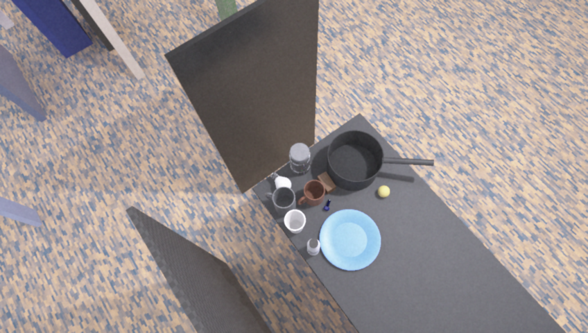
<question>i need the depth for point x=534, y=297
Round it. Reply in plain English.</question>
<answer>The camera is 7 feet from point x=534, y=297.</answer>
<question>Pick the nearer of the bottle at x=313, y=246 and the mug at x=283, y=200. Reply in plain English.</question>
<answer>That's the bottle.</answer>
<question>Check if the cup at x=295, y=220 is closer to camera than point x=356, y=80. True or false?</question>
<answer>True.</answer>
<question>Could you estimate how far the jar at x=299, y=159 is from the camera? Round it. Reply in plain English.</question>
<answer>Depth: 4 feet.</answer>
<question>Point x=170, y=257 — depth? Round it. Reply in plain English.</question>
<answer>Somewhere near 3 feet.</answer>
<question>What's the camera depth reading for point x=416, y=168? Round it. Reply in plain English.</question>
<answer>Its depth is about 7 feet.</answer>
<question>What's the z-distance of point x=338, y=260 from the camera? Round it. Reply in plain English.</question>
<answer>That's 4 feet.</answer>
